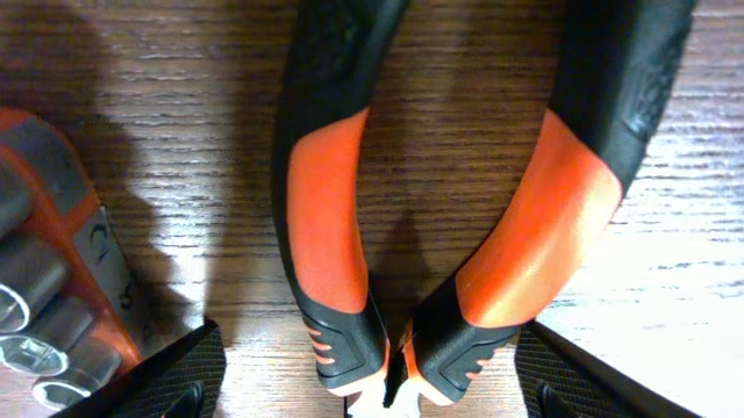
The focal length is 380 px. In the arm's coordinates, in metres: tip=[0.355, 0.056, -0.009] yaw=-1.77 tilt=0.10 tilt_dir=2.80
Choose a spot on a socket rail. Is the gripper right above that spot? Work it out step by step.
Socket rail: at (47, 290)
Where the gripper would land: (368, 343)
Gap right in the picture ~ -0.056 m
Gap up in the picture ~ 0.031 m
Picture right, in the arm's axes = (cos(yaw), sin(yaw)) = (cos(-1.77), sin(-1.77)) = (-0.198, -0.980)
Picture up, in the arm's axes = (-sin(yaw), cos(yaw)) = (0.980, -0.198)
Move = gap right * picture right + gap up * picture up = -0.056 * (-0.198, -0.980) + 0.031 * (0.980, -0.198) = (0.041, 0.049) m
Target = tip + move = (0.355, 0.056) + (0.041, 0.049) = (0.396, 0.105) m
Distance to move = sqrt(0.041**2 + 0.049**2) = 0.064 m
Lined up (within 0.02 m)? 0.064 >= 0.02, so no
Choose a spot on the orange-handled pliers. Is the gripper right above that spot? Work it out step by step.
Orange-handled pliers: at (331, 232)
Where the gripper would land: (368, 343)
Gap right in the picture ~ -0.006 m
Gap up in the picture ~ 0.045 m
Picture right, in the arm's axes = (cos(yaw), sin(yaw)) = (cos(-1.77), sin(-1.77)) = (-0.198, -0.980)
Picture up, in the arm's axes = (-sin(yaw), cos(yaw)) = (0.980, -0.198)
Move = gap right * picture right + gap up * picture up = -0.006 * (-0.198, -0.980) + 0.045 * (0.980, -0.198) = (0.045, -0.003) m
Target = tip + move = (0.355, 0.056) + (0.045, -0.003) = (0.400, 0.053) m
Distance to move = sqrt(0.045**2 + (-0.003)**2) = 0.045 m
Lined up (within 0.02 m)? 0.045 >= 0.02, so no
